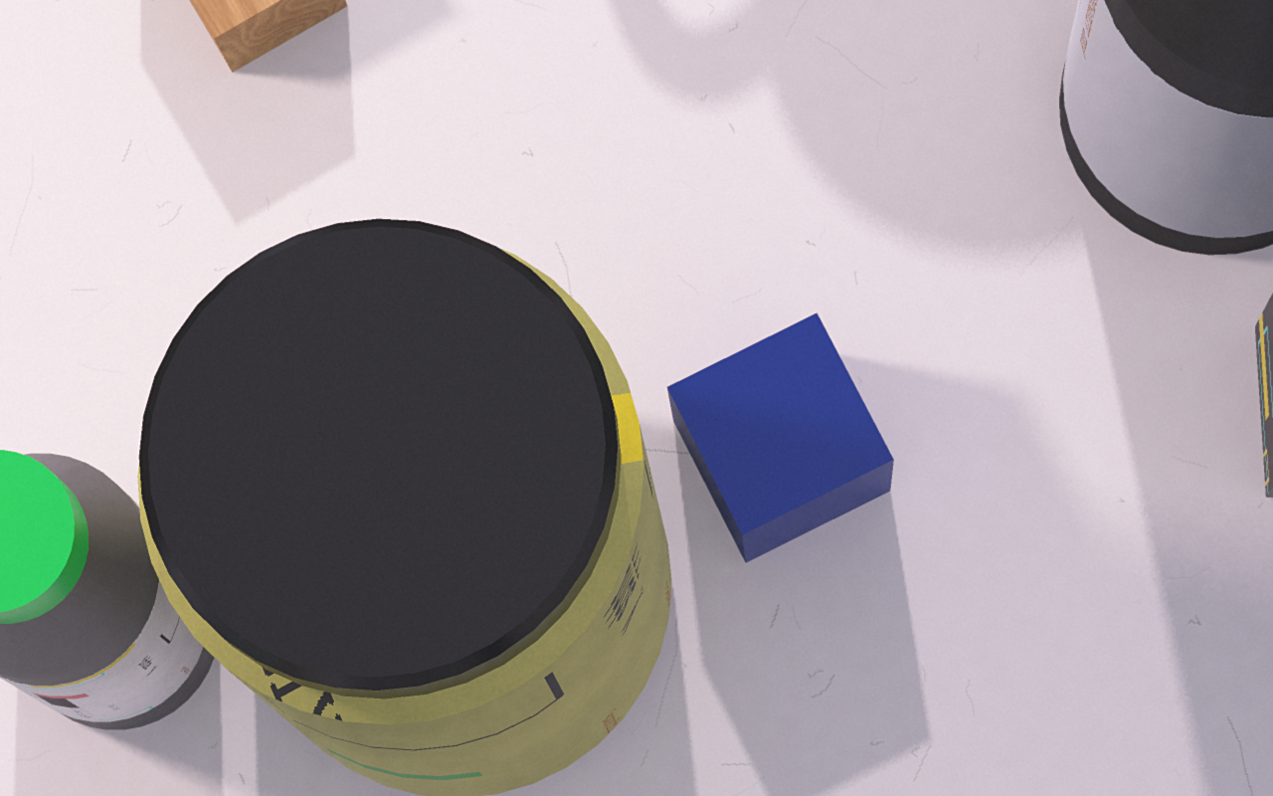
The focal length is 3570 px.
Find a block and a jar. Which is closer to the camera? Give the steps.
Block: pixel (781, 437), depth ≈ 72.7 cm
Jar: pixel (409, 505), depth ≈ 60.8 cm
Compare the depths: 60.8 < 72.7
Closer: jar
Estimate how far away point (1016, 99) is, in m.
0.776
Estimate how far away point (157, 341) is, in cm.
77.4
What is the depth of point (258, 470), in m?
0.611
